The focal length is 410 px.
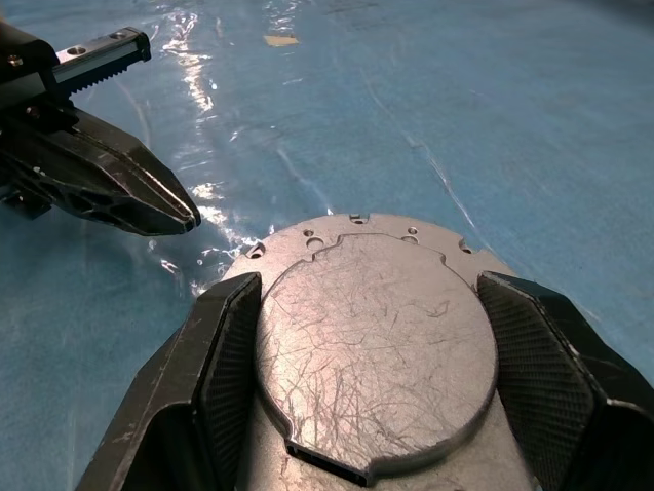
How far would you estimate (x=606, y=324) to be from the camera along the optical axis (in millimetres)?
146

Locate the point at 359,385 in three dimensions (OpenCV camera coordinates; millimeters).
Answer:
(6, 28, 81)

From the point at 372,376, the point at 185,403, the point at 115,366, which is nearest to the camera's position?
the point at 185,403

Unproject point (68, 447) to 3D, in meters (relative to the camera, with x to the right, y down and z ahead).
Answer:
(-0.078, 0.061, 0.122)

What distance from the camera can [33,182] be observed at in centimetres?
13.9

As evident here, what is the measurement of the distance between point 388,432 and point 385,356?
0.02m

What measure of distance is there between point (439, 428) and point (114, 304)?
0.13 m

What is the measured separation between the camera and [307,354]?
86 mm

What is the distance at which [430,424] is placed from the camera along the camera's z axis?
7.5cm

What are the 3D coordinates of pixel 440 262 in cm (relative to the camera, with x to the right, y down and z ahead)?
(2.9, 0.4, 10.5)

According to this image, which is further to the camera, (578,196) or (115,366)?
(578,196)

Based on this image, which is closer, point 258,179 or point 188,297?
point 188,297

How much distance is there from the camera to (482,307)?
0.09 meters

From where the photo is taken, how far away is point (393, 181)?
0.665 ft

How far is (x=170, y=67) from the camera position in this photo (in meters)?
0.30

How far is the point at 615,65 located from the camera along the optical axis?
270mm

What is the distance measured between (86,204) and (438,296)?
11.8 cm

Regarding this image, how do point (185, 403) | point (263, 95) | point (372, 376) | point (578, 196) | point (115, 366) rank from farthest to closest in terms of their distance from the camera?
point (263, 95)
point (578, 196)
point (115, 366)
point (372, 376)
point (185, 403)

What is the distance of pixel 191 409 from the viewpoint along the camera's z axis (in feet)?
0.20

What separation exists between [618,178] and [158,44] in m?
0.34

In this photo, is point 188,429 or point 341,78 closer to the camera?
point 188,429

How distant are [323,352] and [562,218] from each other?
14.6 centimetres
